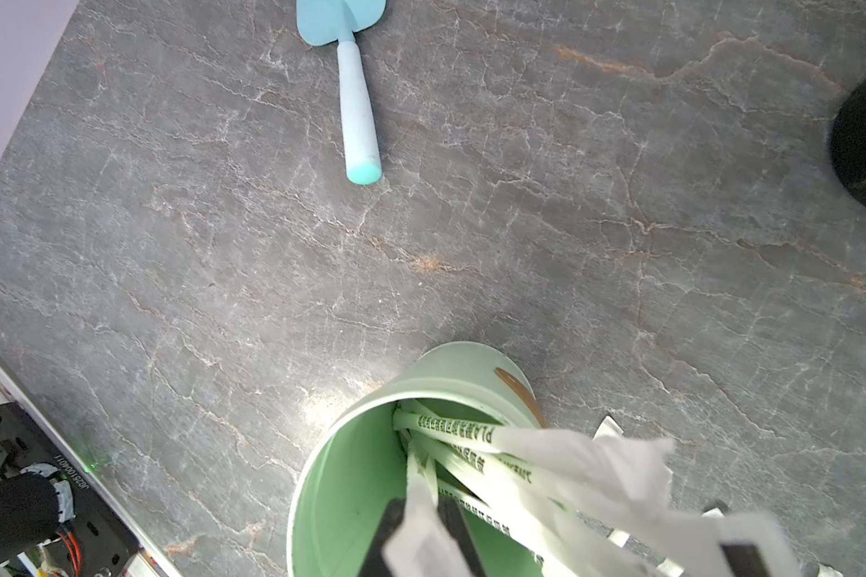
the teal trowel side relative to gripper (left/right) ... Left
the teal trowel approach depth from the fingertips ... 11.5 in
